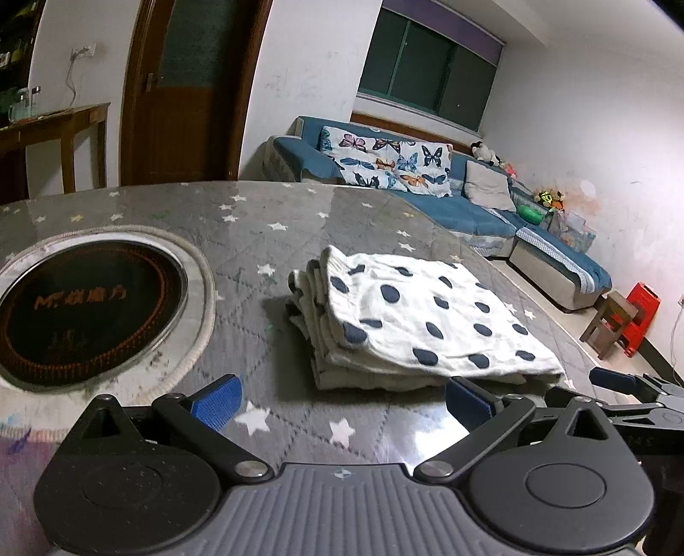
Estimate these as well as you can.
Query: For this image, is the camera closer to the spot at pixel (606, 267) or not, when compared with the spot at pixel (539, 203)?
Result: yes
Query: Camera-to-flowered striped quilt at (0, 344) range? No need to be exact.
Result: no flowered striped quilt visible
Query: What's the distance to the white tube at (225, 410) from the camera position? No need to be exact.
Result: not in the image
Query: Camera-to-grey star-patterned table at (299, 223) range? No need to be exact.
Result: 46cm
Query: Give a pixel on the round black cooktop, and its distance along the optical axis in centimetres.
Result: (86, 308), 23cm
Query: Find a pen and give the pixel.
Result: not in frame
